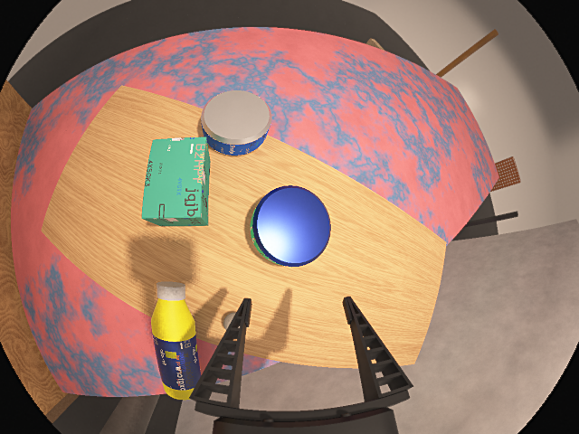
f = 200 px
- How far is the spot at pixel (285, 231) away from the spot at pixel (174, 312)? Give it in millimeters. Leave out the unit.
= 134
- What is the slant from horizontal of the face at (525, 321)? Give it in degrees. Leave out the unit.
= 90
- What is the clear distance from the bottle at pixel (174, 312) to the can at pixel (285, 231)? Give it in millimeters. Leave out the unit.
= 84
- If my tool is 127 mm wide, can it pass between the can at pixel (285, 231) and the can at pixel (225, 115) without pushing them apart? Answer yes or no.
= No
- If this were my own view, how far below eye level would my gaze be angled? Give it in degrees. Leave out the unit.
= 70
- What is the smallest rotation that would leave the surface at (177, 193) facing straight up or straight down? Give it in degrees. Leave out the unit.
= 0
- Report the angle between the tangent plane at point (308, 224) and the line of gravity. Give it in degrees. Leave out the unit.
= 90
